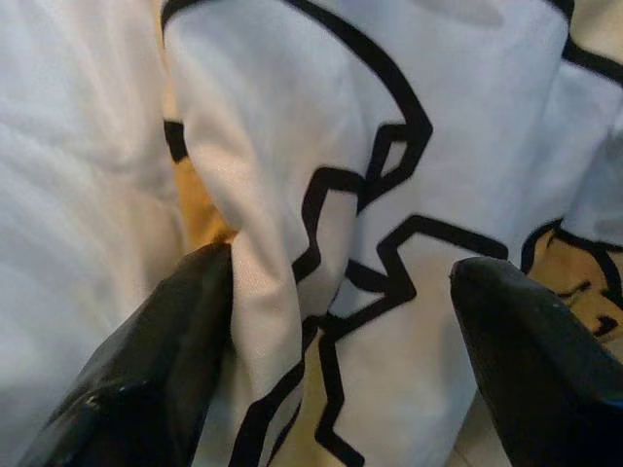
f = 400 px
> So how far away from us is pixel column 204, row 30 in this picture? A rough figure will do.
8 cm
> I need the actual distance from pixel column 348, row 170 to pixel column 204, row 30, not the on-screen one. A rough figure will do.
5 cm
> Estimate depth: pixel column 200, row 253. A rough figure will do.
9 cm
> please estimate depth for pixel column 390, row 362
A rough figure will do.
14 cm
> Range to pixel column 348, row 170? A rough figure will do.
10 cm
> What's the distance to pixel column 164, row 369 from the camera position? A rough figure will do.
6 cm
